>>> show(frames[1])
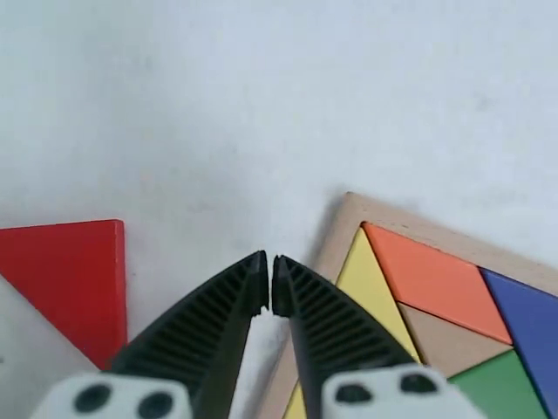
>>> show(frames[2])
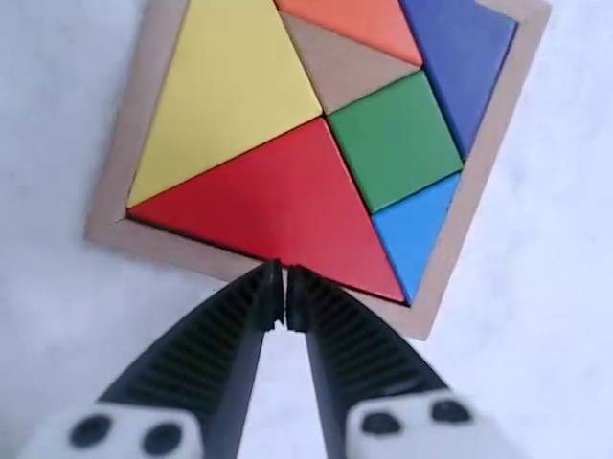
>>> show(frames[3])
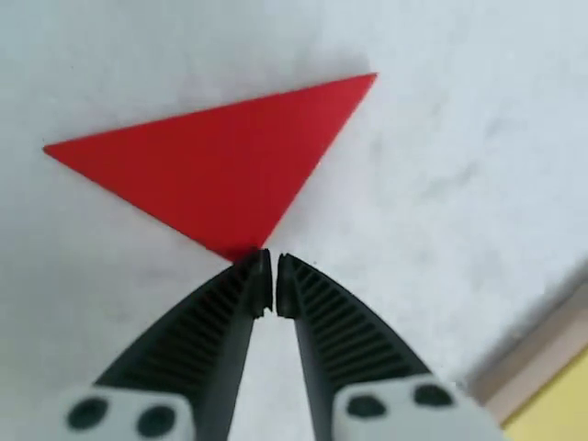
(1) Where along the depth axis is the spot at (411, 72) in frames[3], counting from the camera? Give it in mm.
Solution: 130 mm
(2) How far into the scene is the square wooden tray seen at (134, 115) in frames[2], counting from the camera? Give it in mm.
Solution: 144 mm
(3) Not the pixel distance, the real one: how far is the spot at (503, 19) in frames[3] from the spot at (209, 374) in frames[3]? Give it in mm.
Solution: 130 mm
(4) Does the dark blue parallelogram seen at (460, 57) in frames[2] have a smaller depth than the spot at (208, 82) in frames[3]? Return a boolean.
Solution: false
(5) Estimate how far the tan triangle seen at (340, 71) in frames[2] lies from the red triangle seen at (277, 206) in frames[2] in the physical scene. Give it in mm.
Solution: 51 mm
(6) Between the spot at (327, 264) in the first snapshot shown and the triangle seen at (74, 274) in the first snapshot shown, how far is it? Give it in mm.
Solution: 112 mm
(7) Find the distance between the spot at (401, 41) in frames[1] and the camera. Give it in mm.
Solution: 186 mm
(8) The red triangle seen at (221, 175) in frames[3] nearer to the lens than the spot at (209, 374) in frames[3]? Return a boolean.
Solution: false
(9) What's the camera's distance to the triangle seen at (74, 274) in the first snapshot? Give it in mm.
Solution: 175 mm
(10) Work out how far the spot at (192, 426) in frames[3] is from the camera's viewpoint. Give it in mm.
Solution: 72 mm
